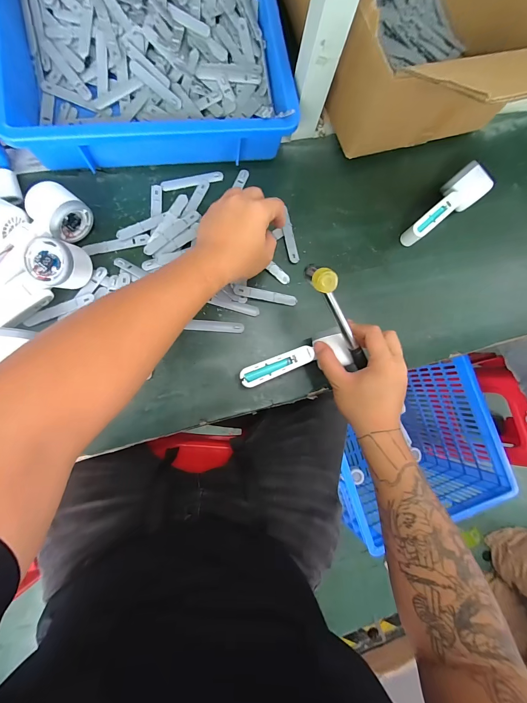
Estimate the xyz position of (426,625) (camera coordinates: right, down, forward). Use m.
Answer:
(0.162, 0.272, 0.292)

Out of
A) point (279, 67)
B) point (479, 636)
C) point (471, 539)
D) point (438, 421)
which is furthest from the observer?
point (471, 539)

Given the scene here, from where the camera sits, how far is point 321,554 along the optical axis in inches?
18.60

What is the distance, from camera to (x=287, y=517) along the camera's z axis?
46.0cm

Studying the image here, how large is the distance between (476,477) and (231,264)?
1.033 metres

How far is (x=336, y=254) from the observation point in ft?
1.533

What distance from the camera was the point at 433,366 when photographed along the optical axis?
0.967 m

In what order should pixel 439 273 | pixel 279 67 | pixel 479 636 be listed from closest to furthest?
1. pixel 479 636
2. pixel 279 67
3. pixel 439 273

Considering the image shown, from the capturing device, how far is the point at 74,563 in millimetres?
417

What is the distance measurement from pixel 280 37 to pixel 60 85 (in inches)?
12.74

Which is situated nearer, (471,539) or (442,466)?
(442,466)

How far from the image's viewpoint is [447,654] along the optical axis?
0.918 feet

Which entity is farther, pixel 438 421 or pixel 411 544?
pixel 438 421

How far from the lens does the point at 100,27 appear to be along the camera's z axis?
16.62 inches

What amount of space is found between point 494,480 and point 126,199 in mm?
1156

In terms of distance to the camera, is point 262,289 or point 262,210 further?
point 262,289

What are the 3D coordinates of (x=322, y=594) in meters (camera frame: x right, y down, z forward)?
(0.242, 0.997, 1.209)

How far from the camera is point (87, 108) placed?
1.421 feet

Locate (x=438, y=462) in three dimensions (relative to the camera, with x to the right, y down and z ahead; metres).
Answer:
(0.639, 0.405, 1.074)

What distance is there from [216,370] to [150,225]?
9.11 inches

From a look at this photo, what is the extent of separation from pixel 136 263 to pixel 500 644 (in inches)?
23.10

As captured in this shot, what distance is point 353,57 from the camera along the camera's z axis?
393 mm

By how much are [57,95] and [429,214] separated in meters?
0.579
